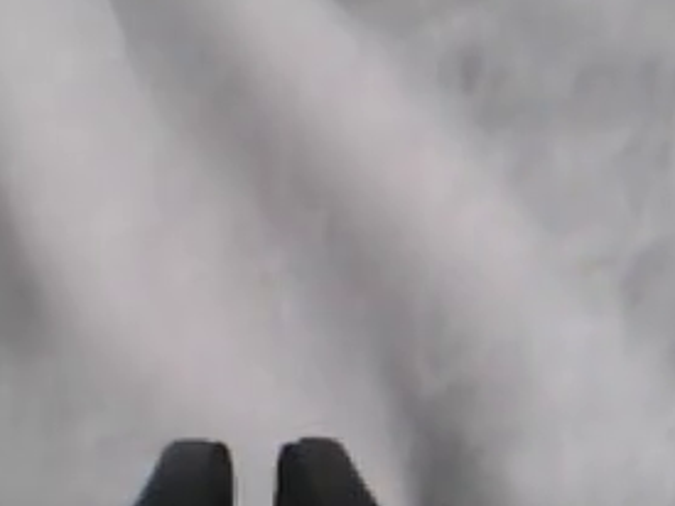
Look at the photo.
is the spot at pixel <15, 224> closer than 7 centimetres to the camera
No

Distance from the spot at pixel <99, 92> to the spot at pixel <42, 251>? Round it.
Roughly 2 centimetres

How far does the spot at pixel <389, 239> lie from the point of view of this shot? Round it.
Roughly 16 centimetres

